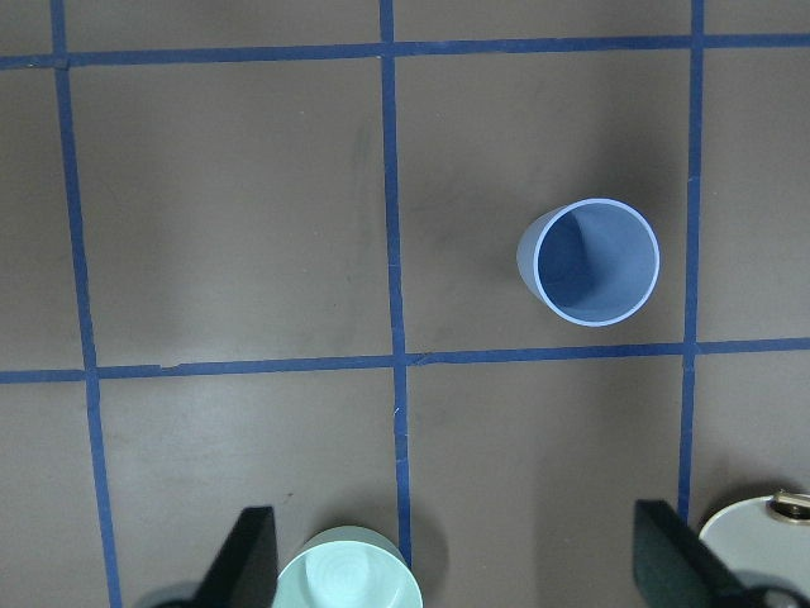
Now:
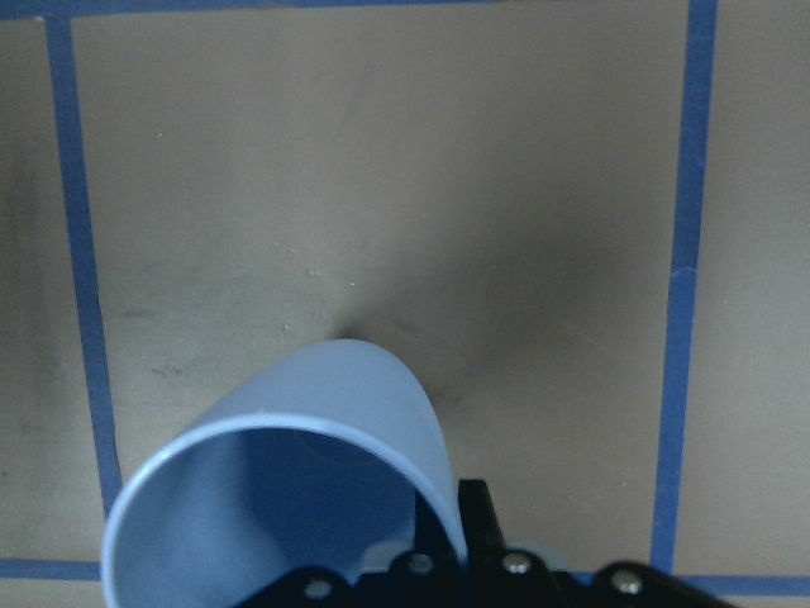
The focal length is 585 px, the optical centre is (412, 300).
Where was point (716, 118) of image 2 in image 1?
[705, 103]
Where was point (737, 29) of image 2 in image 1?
[712, 62]
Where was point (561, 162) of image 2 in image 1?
[634, 125]
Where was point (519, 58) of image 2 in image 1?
[614, 76]
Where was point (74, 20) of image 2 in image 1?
[396, 58]
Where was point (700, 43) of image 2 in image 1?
[696, 68]
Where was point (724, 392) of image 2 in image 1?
[716, 238]
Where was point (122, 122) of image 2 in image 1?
[417, 109]
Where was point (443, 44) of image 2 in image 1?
[578, 70]
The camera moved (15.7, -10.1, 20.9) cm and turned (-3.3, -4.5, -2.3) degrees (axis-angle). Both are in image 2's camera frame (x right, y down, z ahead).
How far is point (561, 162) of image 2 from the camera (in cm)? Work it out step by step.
In image 1: (634, 125)
Lens distortion: small
With the camera's turn undone = (634, 125) rotated by (3.3, 4.5, 2.3) degrees = (701, 91)
Disparity in x = 701 - 561 = 140 px
Pixels from centre = 701 - 412 = 289 px
Depth = (focal length * move right - pixels from centre * move ahead) / disparity = (585 * 15.7 - 289 * 20.9) / 140 = (9184.5 - 6040.1) / 140 = 3144.4 / 140 = 22.5 cm
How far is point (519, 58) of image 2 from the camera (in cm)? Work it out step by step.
In image 1: (614, 76)
Lens distortion: small
With the camera's turn undone = (614, 76) rotated by (3.3, 4.5, 2.3) degrees = (683, 38)
Disparity in x = 683 - 519 = 164 px
Pixels from centre = 683 - 412 = 271 px
Depth = (focal length * move right - pixels from centre * move ahead) / disparity = (585 * 15.7 - 271 * 20.9) / 164 = (9184.5 - 5663.9) / 164 = 3520.6 / 164 = 21.5 cm
